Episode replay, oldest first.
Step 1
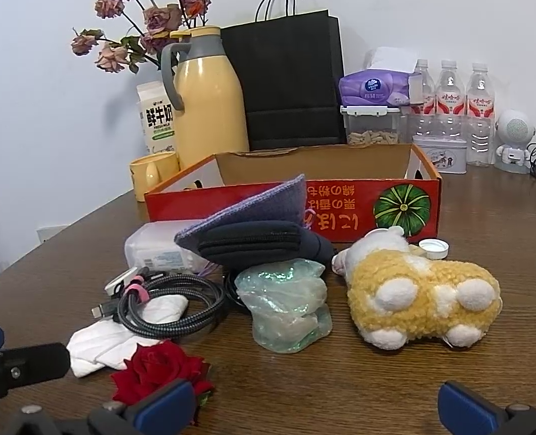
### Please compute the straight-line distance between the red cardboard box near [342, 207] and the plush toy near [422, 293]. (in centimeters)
18.1

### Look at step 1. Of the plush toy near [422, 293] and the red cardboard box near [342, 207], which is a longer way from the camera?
red cardboard box

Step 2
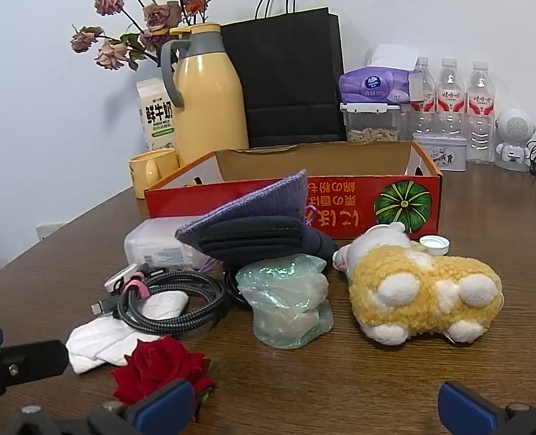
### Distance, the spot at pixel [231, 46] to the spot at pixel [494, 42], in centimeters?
55.2

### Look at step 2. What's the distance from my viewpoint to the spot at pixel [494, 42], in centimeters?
63.4

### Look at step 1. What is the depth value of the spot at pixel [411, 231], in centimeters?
36.9

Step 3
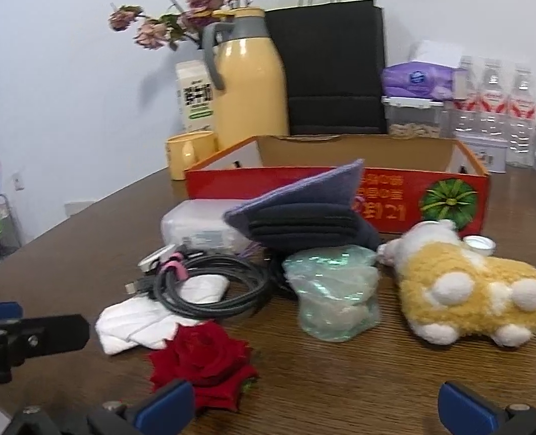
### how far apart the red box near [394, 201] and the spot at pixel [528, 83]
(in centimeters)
53.1

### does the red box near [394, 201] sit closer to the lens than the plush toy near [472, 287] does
No

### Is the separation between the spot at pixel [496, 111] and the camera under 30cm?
No

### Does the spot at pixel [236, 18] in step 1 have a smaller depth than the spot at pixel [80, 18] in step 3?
Yes

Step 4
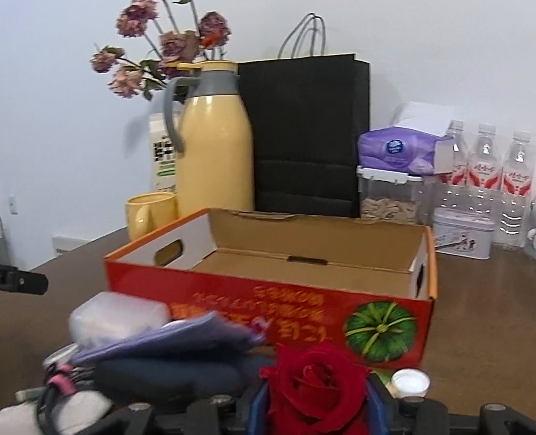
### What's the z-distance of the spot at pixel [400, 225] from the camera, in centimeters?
47.5

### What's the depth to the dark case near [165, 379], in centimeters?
16.7

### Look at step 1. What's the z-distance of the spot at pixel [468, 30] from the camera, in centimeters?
64.7

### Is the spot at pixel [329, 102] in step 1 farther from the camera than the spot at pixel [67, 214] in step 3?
No

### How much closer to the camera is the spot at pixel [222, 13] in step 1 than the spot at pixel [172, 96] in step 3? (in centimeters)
19.1

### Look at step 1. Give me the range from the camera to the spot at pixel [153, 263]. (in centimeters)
36.7

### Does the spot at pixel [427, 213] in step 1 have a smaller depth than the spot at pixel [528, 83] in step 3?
Yes

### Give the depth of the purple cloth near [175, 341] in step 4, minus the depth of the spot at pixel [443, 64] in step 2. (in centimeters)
-49.2

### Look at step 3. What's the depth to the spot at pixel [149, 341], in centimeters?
23.8

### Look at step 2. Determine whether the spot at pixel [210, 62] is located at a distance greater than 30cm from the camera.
Yes

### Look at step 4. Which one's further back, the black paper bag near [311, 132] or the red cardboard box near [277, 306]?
black paper bag

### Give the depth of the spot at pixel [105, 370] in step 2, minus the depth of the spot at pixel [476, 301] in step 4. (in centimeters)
-16.2

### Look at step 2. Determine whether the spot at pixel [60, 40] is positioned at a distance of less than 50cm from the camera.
No

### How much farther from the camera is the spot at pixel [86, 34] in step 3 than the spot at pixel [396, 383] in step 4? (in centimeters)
81.3

